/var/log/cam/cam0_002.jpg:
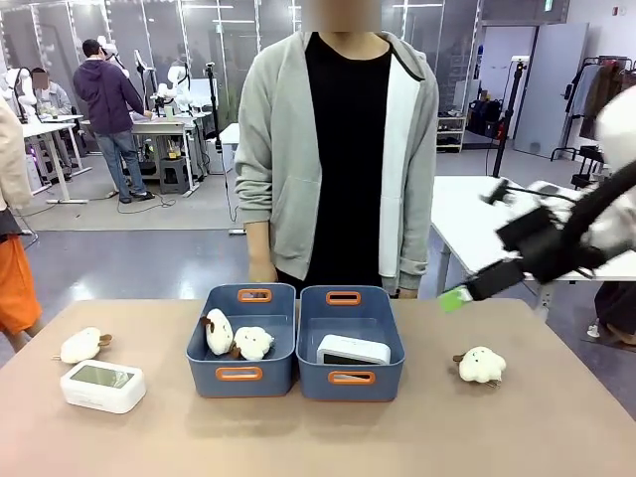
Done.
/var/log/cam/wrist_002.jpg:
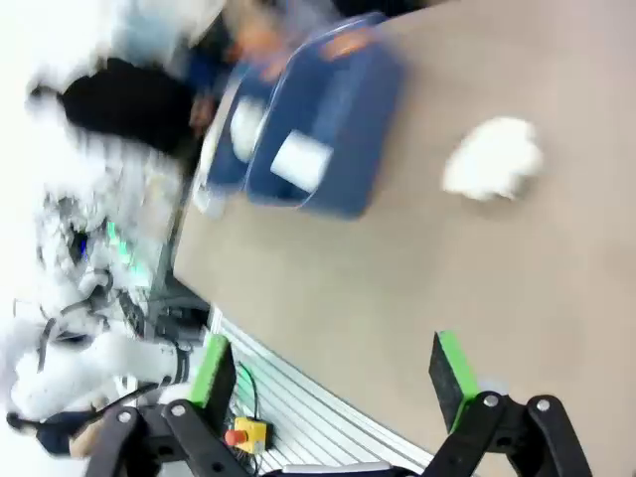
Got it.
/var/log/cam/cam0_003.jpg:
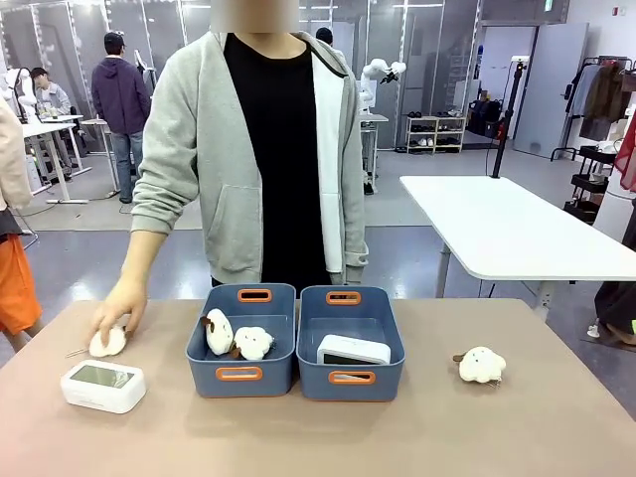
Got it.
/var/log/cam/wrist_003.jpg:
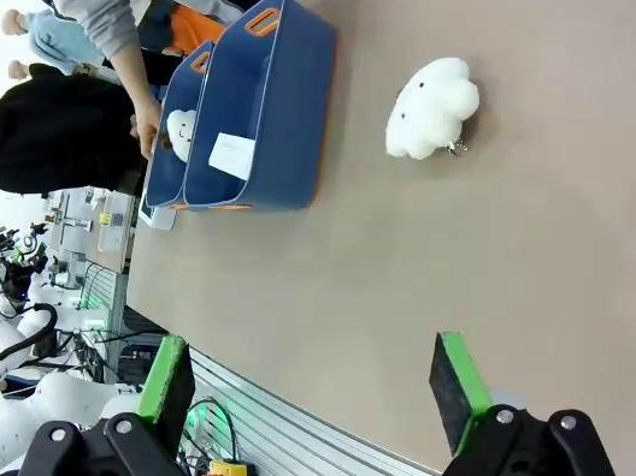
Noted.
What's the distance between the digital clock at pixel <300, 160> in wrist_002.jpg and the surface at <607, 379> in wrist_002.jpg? 17.4 inches
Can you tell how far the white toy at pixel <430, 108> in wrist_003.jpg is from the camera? 13.6 inches
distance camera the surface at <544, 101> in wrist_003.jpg 12.0 inches
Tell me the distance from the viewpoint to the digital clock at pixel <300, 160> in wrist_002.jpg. 19.1 inches
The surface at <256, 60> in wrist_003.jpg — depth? 26.3 inches
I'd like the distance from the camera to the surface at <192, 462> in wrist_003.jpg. 35.6 inches
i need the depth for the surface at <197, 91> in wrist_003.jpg 31.6 inches
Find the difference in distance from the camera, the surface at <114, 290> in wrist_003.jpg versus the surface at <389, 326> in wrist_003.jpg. 53.2 inches
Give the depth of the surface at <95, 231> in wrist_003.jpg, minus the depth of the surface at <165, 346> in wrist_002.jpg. 46.4 inches
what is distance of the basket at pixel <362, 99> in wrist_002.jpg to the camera 17.4 inches
